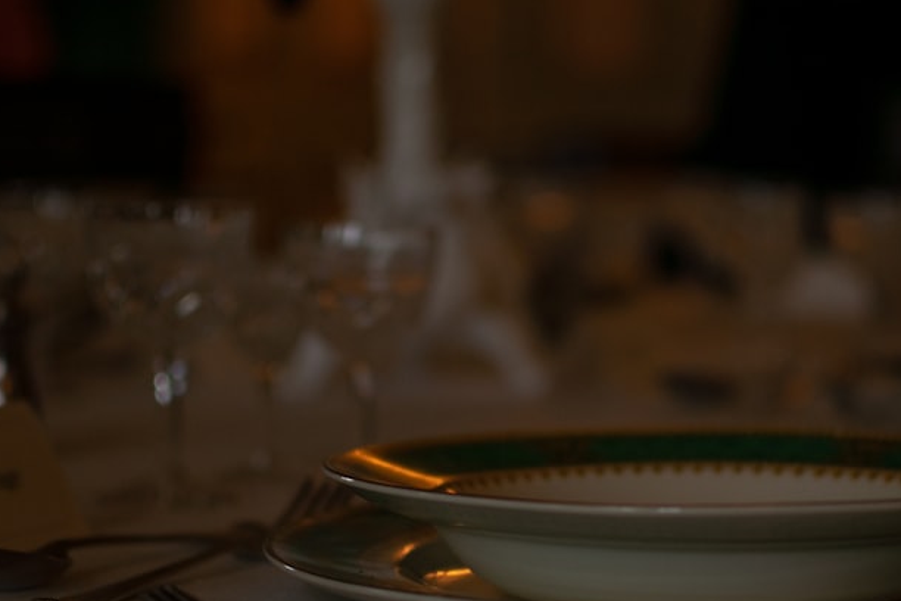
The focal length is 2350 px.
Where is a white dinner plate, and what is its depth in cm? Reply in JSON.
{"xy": [467, 597], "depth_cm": 67.1}
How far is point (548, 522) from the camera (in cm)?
65.7
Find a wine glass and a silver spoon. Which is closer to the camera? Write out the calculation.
Wine glass: at (168, 301), depth ~ 95.1 cm
Silver spoon: at (39, 559), depth ~ 76.6 cm
Depths: 76.6 < 95.1
Closer to the camera: silver spoon
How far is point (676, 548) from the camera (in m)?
0.663
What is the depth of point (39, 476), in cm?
86.6
